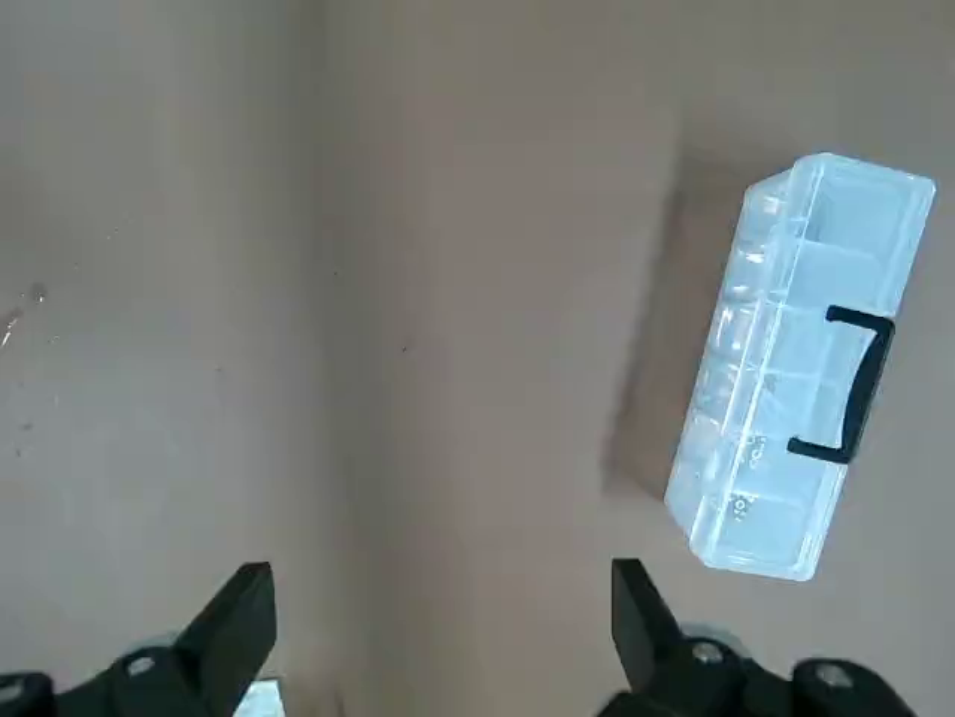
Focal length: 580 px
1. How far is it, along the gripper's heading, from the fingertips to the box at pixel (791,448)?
339 millimetres.
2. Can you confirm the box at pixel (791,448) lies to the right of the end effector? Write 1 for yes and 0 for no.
1
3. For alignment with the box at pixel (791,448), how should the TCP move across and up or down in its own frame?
278 millimetres to the right; 61 millimetres down.
